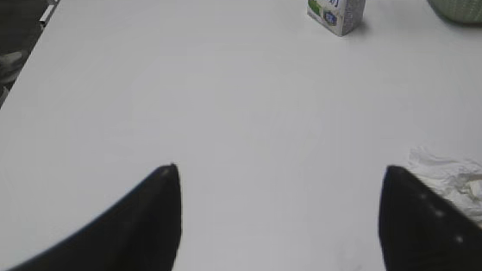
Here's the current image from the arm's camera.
[request] Checking: how far is the wad seen at 472,180 from my camera right now?
(A) 2.7 inches
(B) 8.2 inches
(C) 4.7 inches
(D) 14.4 inches
[reply] D
[request] Does the wad seen at 472,180 lie left or right of the jaws?
(A) left
(B) right
[reply] B
